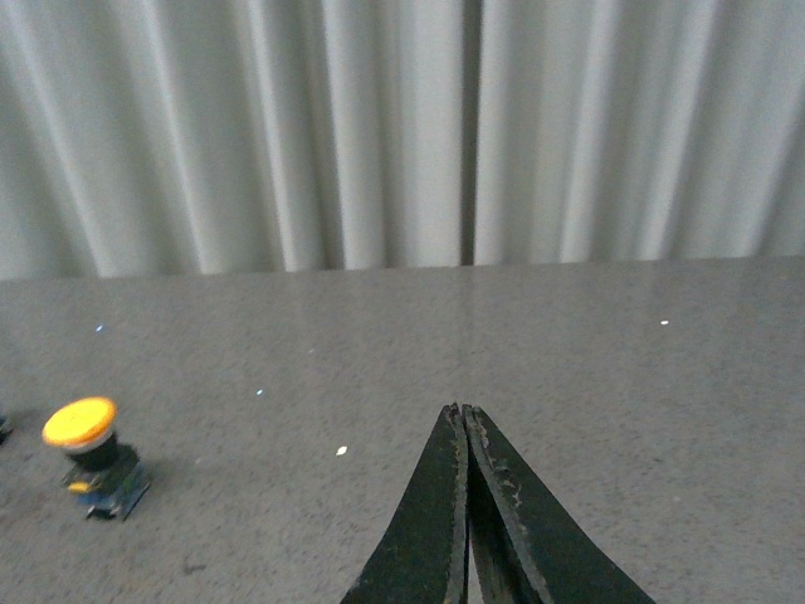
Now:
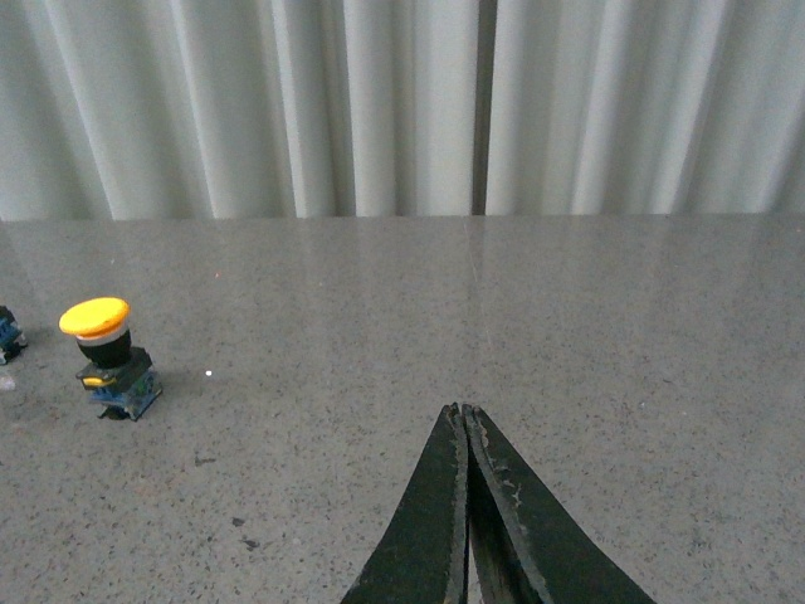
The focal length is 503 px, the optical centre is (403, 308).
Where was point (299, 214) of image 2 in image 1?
[289, 268]
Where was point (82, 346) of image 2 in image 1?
[67, 454]
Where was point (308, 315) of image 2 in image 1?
[298, 388]
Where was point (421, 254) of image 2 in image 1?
[411, 314]
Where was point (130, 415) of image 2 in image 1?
[117, 516]
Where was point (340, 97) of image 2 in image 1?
[326, 152]
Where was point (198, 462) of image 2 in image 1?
[187, 570]
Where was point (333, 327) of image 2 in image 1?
[324, 403]
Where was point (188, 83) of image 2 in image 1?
[174, 142]
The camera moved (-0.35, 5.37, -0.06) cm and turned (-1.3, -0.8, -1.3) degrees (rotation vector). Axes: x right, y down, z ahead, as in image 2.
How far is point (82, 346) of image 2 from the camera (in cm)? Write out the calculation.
Match in image 1: (67, 454)
Lens distortion: small
Corrected for the turn = (67, 454) rotated by (1.3, 0.8, 1.3) degrees = (76, 433)
Shift in y = 433 − 346 = 87 px
Pixels from centre = 433 − 308 = 125 px
Depth = (focal length × move down − pixels from centre × move ahead) ÷ shift = (503 × 5.37 − 125 × (-0.06)) ÷ 87 = (2701.11 − (-7.5)) ÷ 87 = 2708.61 ÷ 87 = 31.1 cm
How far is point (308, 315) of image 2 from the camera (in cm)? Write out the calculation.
Match in image 1: (298, 388)
Lens distortion: small
Corrected for the turn = (298, 388) rotated by (1.3, 0.8, 1.3) degrees = (304, 374)
Shift in y = 374 − 315 = 59 px
Pixels from centre = 374 − 308 = 66 px
Depth = (focal length × move down − pixels from centre × move ahead) ÷ shift = (503 × 5.37 − 66 × (-0.06)) ÷ 59 = (2701.11 − (-3.96)) ÷ 59 = 2705.07 ÷ 59 = 45.8 cm
